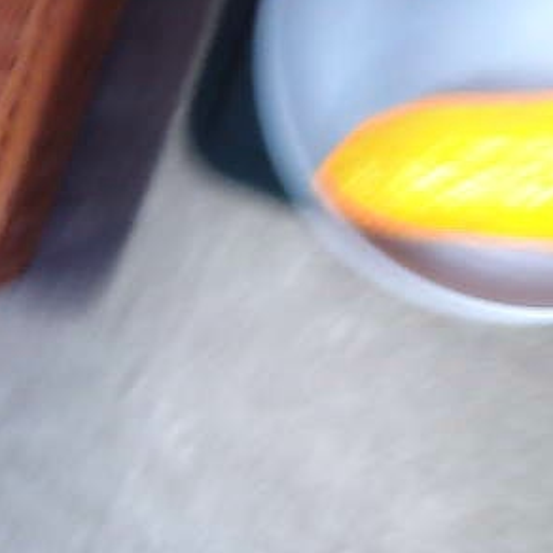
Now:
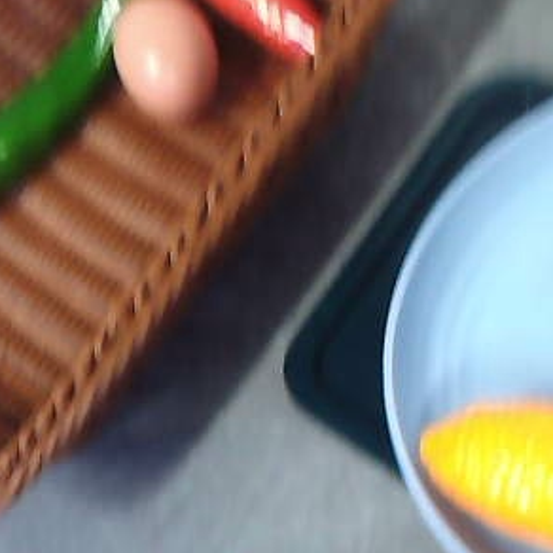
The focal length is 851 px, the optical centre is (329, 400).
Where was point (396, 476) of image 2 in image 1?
[319, 216]
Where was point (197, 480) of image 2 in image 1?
[139, 267]
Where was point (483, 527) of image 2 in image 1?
[401, 239]
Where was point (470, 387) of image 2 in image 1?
[367, 108]
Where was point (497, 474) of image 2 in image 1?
[394, 179]
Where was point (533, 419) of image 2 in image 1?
[419, 117]
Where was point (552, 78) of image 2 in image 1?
out of view
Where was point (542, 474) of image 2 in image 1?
[434, 167]
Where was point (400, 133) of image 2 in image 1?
out of view
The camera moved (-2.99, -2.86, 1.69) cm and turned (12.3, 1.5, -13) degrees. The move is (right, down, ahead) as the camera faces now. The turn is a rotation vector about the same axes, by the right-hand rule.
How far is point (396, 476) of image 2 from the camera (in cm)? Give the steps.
In image 1: (319, 216)
Lens distortion: small
Without the rotation = (319, 216) rotated by (-12.3, -1.5, 13) degrees = (318, 400)
Shift in x = 318 − 396 = -78 px
Pixels from centre = 318 − 329 = -11 px
Depth = (focal length × move right − pixels from centre × move ahead) / shift = (851 × (-2.99) − (-11) × 1.69) / (-78) = (-2544.49 − (-18.59)) / (-78) = -2525.9 / (-78) = 32.4 cm
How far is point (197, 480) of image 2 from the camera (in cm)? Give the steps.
In image 1: (139, 267)
Lens distortion: small
Without the rotation = (139, 267) rotated by (-12.3, -1.5, 13) degrees = (133, 408)
Shift in y = 408 − 480 = -72 px
Pixels from centre = 408 − 400 = 8 px
Depth = (focal length × move down − pixels from centre × move ahead) / shift = (851 × (-2.86) − 8 × 1.69) / (-72) = (-2433.86 − 13.52) / (-72) = -2447.38 / (-72) = 34.0 cm
